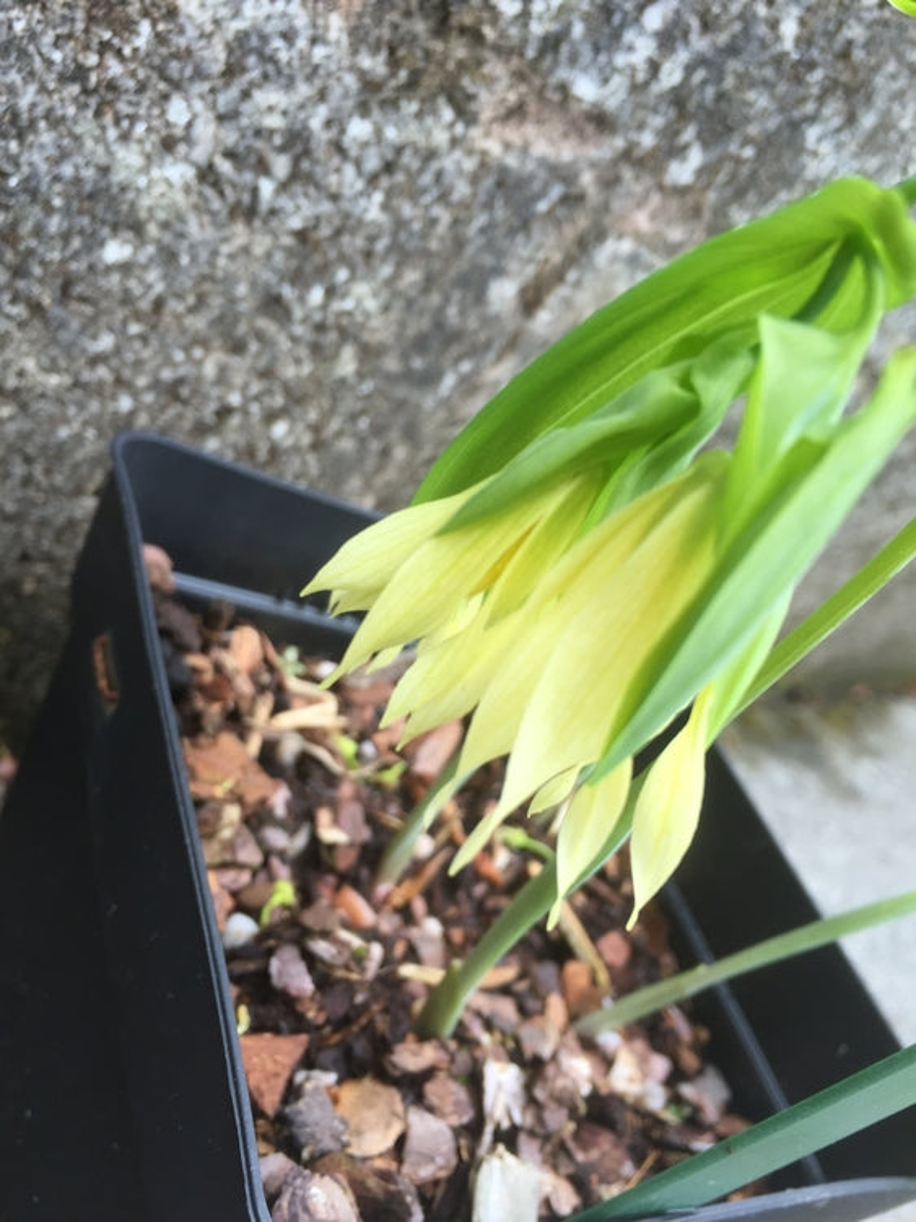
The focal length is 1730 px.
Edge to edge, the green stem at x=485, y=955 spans 0.4 cm.
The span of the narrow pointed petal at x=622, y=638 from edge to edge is 1.0 cm.
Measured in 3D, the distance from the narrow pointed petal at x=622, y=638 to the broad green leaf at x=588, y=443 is 2.1 cm.
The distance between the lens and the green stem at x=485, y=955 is 27.4 cm.
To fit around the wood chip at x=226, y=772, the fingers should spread 1.3 cm.
